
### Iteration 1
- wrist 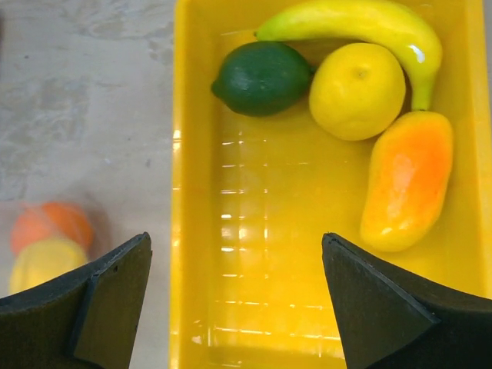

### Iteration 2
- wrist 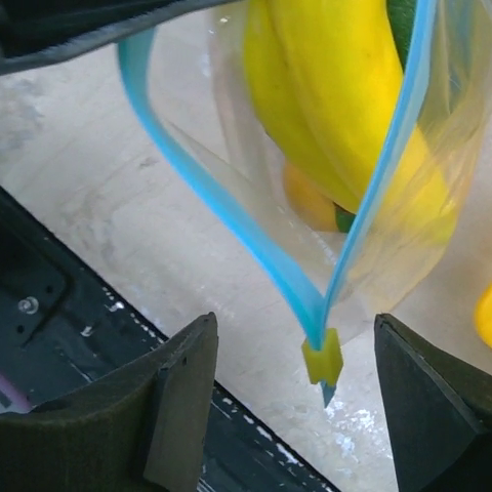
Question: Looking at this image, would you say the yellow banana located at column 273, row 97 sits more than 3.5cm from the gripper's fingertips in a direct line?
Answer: yes

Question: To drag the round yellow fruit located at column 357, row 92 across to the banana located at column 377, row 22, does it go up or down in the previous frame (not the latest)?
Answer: up

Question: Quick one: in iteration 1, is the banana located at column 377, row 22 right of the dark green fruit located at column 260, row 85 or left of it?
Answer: right

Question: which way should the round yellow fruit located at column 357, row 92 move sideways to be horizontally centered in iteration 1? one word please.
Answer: left

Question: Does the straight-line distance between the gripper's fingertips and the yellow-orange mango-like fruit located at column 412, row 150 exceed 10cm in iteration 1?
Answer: yes

